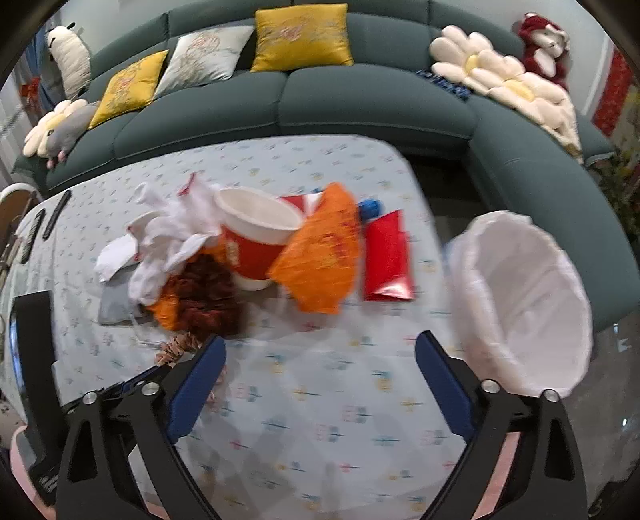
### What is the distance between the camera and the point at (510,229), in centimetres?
The point at (510,229) sits about 28.5 cm away.

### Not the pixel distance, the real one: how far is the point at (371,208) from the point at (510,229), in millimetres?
Roughly 222 mm.

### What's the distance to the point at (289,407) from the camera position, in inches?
7.5 in, roughly.

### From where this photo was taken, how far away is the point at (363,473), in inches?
Around 6.3 in.

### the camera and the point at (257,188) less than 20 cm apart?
No

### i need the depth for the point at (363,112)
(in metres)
0.659 m, roughly.

